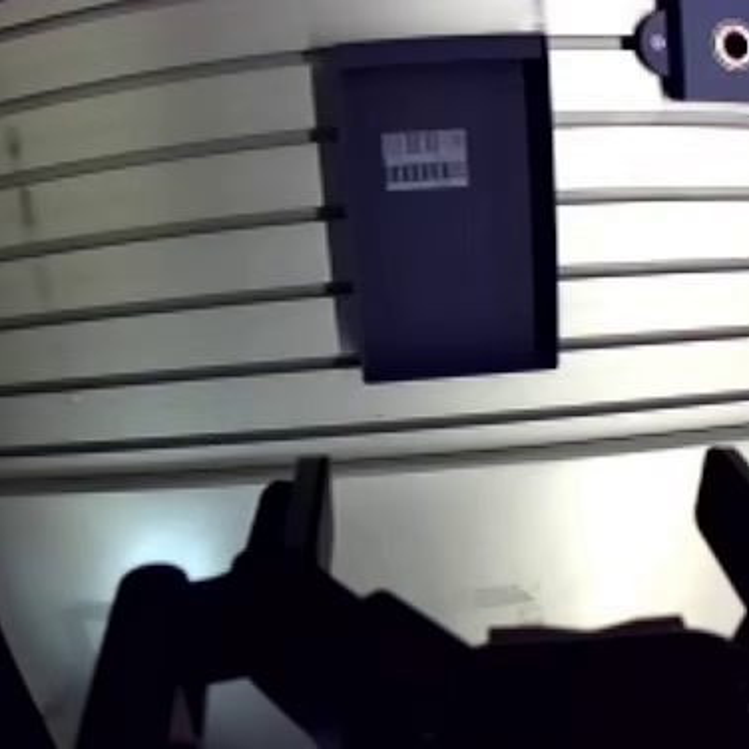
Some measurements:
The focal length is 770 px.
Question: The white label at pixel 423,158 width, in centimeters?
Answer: 5.1

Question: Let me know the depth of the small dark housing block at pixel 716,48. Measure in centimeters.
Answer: 40.7

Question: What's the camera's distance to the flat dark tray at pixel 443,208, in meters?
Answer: 0.465

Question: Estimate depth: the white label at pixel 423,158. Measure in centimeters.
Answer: 45.2

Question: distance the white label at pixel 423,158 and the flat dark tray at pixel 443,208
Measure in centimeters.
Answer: 3.4

